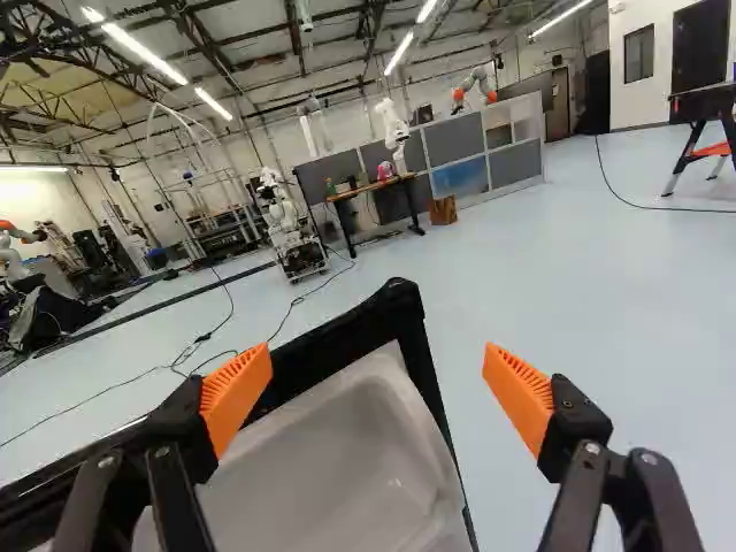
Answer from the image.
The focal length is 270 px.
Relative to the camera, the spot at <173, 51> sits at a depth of 4.60 metres.
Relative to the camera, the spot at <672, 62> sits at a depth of 5.35 metres.
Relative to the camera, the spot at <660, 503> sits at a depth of 0.08 metres.
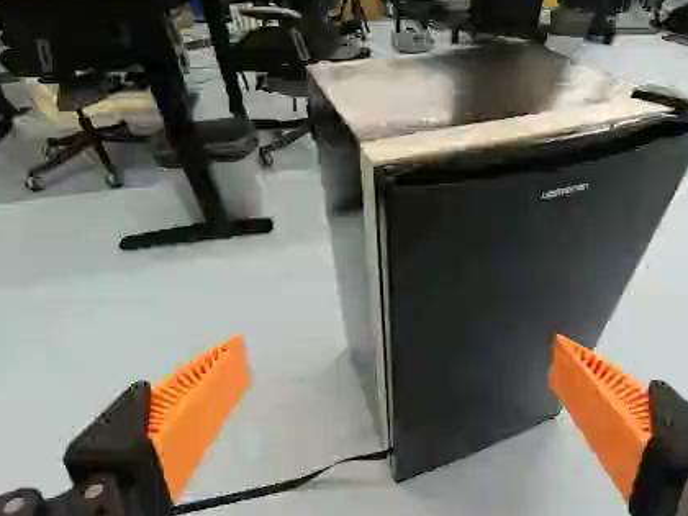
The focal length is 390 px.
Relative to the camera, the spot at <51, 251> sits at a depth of 1.69 metres.
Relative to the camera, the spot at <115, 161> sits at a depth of 2.25 metres.
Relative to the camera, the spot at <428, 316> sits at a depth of 0.53 metres.
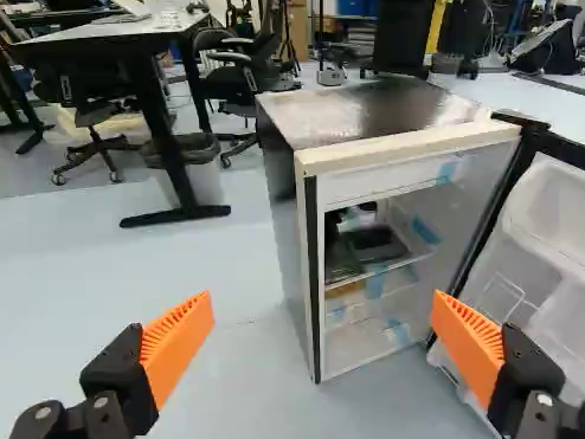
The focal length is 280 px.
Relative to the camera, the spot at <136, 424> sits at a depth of 0.12 metres.
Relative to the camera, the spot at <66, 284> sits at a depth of 1.32 metres.
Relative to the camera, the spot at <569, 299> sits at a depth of 0.45 metres.
